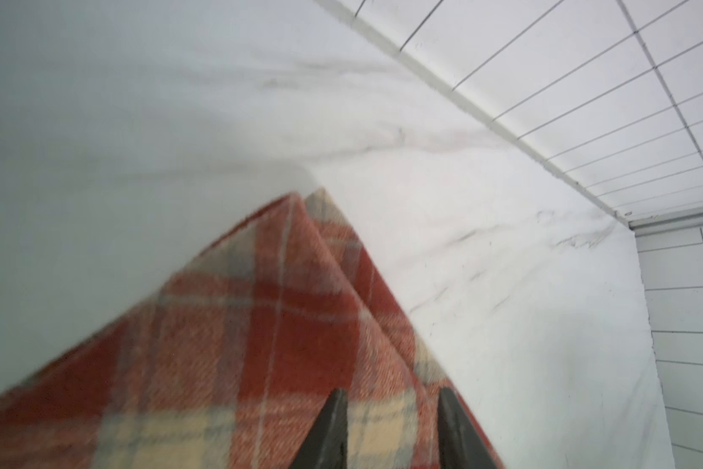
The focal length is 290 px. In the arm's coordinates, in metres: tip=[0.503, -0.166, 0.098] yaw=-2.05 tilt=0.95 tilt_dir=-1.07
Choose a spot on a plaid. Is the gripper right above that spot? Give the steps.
Plaid: pixel (230, 357)
Where the gripper would land: (294, 370)
Error right in the image ≈ -0.034 m
Error up in the image ≈ 0.009 m
Image right, in the arm's axes = (cos(yaw), sin(yaw)) = (cos(-2.05), sin(-2.05)) = (-0.461, -0.887)
Image up, in the arm's axes = (-sin(yaw), cos(yaw)) = (0.887, -0.461)
Move = error right × image right + error up × image up = -0.034 × (-0.461, -0.887) + 0.009 × (0.887, -0.461) = (0.024, 0.026) m
New position = tip + move = (0.503, -0.166) + (0.024, 0.026) = (0.527, -0.140) m
Length of the move = √(0.024² + 0.026²) = 0.035 m
Lined up (within 0.02 m)? 0.035 ≥ 0.02, so no
